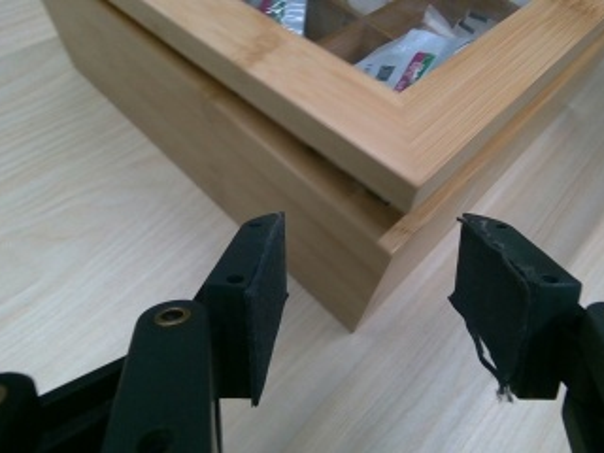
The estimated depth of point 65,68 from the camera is 10.1 inches.
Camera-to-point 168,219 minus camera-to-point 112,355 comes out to 1.4 inches.
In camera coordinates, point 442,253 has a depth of 7.9 inches.
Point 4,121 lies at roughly 9.2 inches from the camera.
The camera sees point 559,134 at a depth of 9.9 inches.
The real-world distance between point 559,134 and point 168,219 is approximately 9.6 inches.
